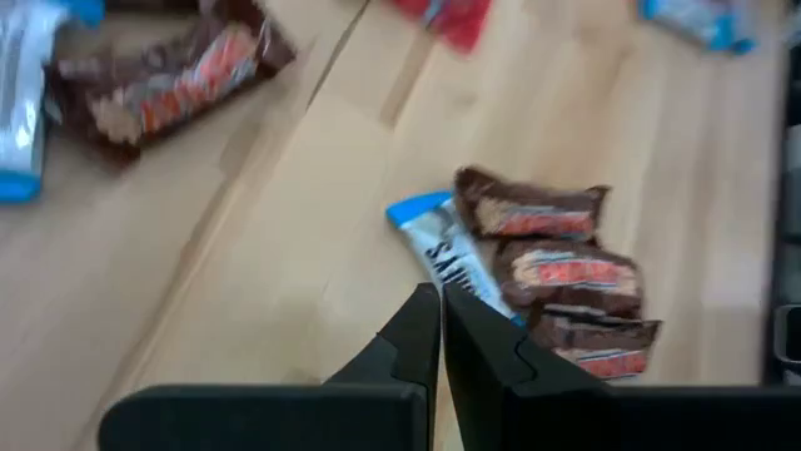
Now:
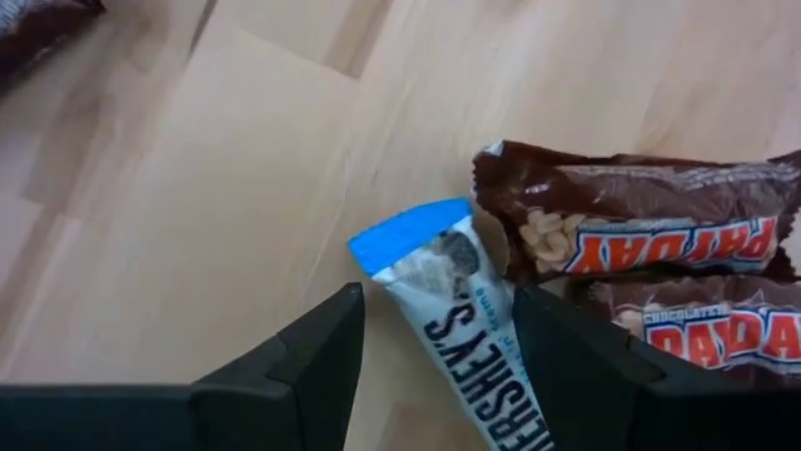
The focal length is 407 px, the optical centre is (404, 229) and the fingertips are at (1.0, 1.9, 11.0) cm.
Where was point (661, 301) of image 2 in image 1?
[542, 249]
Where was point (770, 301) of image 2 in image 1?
[591, 255]
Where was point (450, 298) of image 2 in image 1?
[439, 238]
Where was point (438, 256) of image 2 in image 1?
[434, 217]
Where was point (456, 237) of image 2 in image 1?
[442, 210]
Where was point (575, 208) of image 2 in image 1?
[503, 197]
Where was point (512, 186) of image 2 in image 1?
[472, 187]
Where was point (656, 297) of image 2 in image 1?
[540, 247]
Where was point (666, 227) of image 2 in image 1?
[542, 211]
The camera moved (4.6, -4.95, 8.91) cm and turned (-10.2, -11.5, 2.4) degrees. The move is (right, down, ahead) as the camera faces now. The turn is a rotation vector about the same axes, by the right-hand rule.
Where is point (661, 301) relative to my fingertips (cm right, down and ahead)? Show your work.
Same point in image 1: (542, 249)
Lens distortion: small
Corrected for the turn = (542, 249) rotated by (10.2, 11.5, -2.4) degrees = (642, 166)
Parallax in y = 166 − 301 = -135 px
Pixels from centre = 166 − 229 = -63 px
Depth = (focal length × move down − pixels from centre × move ahead) / parallax = (407 × (-4.95) − (-63) × 8.91) / (-135) = (-2014.65 − (-561.33)) / (-135) = -1453.32 / (-135) = 10.8 cm
Right of the camera = (x − centre x) × depth / focal length = (661 − 404) × 10.8 / 407 = 6.8 cm
Down from the camera = (y − centre y) × depth / focal length = (301 − 229) × 10.8 / 407 = 1.9 cm
Offset = (right, down, depth) − fingertips = (6.8, 1.9, 10.8) − (1.0, 1.9, 11.0) = (5.8, 0.0, -0.2) cm
Would closing now pinch that exact spot? no
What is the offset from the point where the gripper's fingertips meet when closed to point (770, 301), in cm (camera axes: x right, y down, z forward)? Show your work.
Same point in image 1: (591, 255)
Lens distortion: small
Corrected for the turn = (591, 255) rotated by (10.2, 11.5, -2.4) degrees = (703, 170)
Parallax in y = 170 − 301 = -131 px
Pixels from centre = 170 − 229 = -59 px
Depth = (focal length × move down − pixels from centre × move ahead) / parallax = (407 × (-4.95) − (-59) × 8.91) / (-131) = (-2014.65 − (-525.69)) / (-131) = -1488.96 / (-131) = 11.4 cm
Right of the camera = (x − centre x) × depth / focal length = (770 − 404) × 11.4 / 407 = 10.3 cm
Down from the camera = (y − centre y) × depth / focal length = (301 − 229) × 11.4 / 407 = 2.0 cm
Offset = (right, down, depth) − fingertips = (10.3, 2.0, 11.4) − (1.0, 1.9, 11.0) = (9.3, 0.1, 0.4) cm
Would closing now pinch that exact spot? no
